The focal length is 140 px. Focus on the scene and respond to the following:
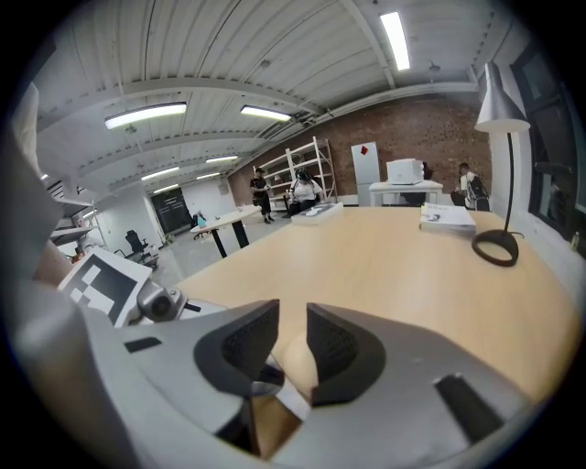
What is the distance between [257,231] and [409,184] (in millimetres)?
3350

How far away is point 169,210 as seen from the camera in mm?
5081

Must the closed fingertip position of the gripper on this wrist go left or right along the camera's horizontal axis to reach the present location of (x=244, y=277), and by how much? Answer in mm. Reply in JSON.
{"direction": "left", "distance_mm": 130}

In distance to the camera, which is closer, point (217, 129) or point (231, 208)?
point (217, 129)

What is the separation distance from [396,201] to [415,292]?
3.598 m

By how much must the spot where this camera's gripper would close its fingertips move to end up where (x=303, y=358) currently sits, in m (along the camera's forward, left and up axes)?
(0.043, -0.023, -0.120)

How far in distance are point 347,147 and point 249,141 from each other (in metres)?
3.457

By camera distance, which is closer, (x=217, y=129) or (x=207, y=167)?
(x=217, y=129)

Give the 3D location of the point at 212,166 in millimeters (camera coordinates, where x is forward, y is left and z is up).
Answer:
(5265, 3502, 2940)

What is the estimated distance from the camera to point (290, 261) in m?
0.393

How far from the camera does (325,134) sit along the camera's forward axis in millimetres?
3349

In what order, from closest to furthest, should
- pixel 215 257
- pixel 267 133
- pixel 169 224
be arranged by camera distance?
pixel 215 257 < pixel 267 133 < pixel 169 224

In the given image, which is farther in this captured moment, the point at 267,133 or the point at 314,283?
the point at 267,133

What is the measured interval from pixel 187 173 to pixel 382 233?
7.360 m

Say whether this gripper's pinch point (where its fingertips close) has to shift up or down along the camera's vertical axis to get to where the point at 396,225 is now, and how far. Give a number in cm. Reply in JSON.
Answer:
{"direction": "up", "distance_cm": 7.8}

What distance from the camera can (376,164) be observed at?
2.384 meters

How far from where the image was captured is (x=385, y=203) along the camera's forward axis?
3030 millimetres

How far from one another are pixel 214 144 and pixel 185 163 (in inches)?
59.51

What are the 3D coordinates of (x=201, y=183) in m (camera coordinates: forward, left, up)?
(5.506, 4.162, 2.263)

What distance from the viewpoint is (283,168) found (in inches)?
188.50

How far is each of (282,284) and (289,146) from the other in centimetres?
507.2

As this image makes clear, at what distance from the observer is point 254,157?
5427 mm

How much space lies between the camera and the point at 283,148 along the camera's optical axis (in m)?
4.534

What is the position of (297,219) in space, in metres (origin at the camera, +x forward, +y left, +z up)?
(0.698, -0.026, 0.068)

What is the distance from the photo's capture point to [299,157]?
4.155 metres

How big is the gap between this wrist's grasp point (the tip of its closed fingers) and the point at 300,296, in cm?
17.6

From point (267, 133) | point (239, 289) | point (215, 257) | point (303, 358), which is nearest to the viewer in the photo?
point (303, 358)
